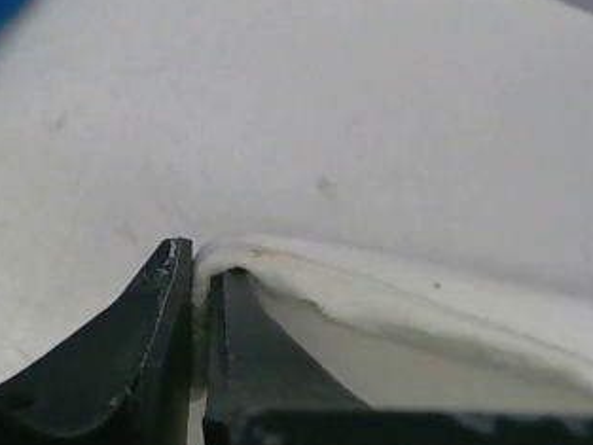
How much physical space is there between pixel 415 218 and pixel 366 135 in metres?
0.073

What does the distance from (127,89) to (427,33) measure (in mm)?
257

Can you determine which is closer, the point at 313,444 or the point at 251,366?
the point at 313,444

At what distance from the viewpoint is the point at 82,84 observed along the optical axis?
512 mm

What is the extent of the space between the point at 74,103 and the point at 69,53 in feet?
0.131

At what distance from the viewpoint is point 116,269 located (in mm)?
477

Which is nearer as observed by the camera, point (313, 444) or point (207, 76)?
point (313, 444)

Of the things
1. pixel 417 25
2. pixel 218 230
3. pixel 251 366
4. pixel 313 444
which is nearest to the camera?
pixel 313 444

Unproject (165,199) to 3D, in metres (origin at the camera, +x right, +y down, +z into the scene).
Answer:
(-0.090, -0.016, 0.504)

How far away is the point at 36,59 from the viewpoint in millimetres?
508

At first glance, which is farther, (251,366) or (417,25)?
(417,25)

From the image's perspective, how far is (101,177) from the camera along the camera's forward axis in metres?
0.495

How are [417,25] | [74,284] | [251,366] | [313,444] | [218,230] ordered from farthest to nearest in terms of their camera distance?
[417,25] > [218,230] > [74,284] > [251,366] > [313,444]

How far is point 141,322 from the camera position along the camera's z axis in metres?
0.100

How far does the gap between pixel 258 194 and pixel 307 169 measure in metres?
0.043

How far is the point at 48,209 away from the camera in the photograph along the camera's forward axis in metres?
0.476

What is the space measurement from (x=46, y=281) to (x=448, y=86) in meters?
0.349

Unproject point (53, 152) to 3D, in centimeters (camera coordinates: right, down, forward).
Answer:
(-16.4, -4.7, 49.0)

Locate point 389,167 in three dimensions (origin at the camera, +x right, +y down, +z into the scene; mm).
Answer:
(68, -42, 566)

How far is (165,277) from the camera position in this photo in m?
0.120

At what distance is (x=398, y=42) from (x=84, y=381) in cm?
56.4

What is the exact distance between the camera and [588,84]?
2.147 feet

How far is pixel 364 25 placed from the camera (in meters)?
0.605
